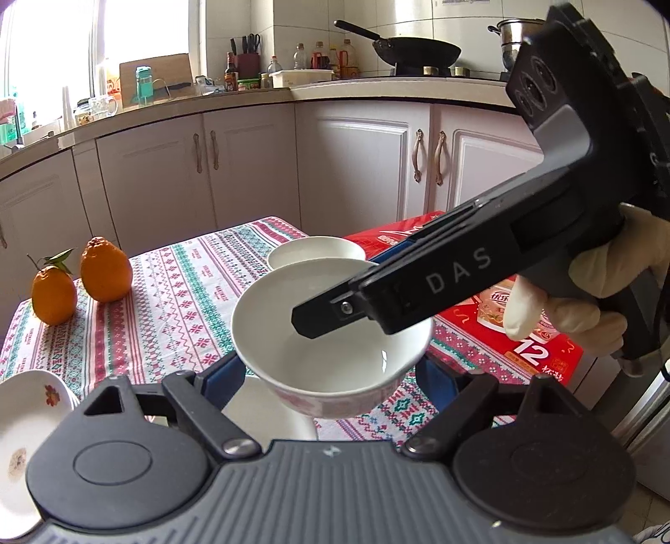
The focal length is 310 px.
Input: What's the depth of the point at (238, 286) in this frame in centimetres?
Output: 40 centimetres.
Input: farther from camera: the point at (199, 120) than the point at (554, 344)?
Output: Yes.
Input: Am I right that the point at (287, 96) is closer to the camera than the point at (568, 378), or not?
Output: No.
